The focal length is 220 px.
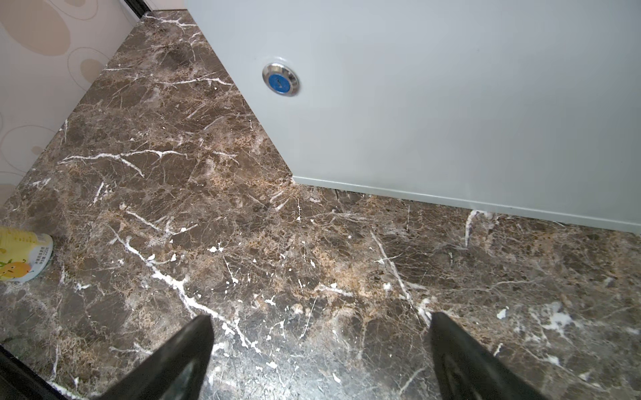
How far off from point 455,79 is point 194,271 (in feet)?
1.155

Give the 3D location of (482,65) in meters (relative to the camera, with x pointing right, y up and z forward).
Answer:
(0.086, 0.065, 0.119)

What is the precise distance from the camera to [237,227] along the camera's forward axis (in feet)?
1.059

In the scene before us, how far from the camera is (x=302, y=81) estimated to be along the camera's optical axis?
15.6 cm

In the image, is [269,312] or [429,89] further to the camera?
[269,312]

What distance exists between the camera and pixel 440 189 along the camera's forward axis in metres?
0.247

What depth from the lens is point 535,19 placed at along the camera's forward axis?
96 mm

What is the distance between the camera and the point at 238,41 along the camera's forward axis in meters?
0.140

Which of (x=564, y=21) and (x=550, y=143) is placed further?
(x=550, y=143)

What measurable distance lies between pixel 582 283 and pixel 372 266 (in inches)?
8.00

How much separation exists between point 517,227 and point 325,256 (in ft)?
0.726

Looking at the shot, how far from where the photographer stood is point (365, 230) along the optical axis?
0.285 meters

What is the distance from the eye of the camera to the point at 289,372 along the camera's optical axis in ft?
0.810

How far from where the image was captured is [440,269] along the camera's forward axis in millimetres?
252

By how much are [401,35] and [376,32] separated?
13 mm

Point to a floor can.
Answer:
[21, 256]

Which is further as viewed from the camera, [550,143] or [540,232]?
[540,232]

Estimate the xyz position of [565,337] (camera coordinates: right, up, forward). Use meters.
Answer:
(0.231, -0.124, 0.211)

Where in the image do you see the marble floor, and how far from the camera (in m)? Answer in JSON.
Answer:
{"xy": [243, 242], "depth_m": 0.313}

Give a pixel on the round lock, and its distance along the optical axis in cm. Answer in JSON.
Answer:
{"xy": [280, 79], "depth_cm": 15.5}
